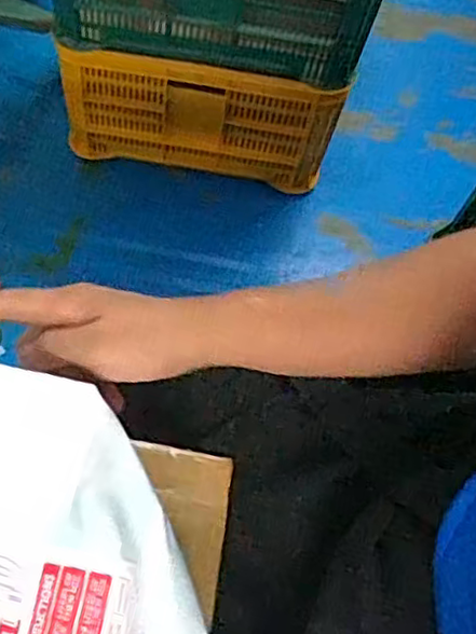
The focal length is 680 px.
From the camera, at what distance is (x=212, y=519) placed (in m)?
0.514

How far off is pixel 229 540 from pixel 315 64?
0.765m

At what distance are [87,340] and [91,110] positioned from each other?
2.974 ft

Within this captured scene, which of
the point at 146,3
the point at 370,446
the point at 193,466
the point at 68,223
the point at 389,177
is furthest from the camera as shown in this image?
the point at 389,177

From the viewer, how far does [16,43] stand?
1.392 meters

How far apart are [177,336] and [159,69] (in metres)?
0.798

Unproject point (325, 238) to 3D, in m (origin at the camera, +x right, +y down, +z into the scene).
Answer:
(0.161, -0.151, 1.286)

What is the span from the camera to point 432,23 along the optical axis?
1.611 metres

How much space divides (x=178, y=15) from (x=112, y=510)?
81.8 centimetres

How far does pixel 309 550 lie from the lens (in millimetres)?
455

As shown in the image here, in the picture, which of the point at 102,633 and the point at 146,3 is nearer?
the point at 102,633

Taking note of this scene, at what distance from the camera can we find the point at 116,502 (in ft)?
1.234

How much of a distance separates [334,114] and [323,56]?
121 mm

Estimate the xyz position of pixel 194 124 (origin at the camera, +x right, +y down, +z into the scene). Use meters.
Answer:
(-0.078, -0.348, 1.183)

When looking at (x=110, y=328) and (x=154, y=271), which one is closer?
(x=110, y=328)

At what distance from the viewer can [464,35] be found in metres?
1.616

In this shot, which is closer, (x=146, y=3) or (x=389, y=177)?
(x=146, y=3)

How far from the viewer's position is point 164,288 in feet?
4.086

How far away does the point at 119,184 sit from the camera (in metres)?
1.269

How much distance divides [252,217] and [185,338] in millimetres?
912

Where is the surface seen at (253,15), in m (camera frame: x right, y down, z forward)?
(0.023, -0.448, 0.962)

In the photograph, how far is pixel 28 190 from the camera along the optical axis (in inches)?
47.31

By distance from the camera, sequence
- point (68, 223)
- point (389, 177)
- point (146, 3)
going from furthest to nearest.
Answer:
1. point (389, 177)
2. point (68, 223)
3. point (146, 3)
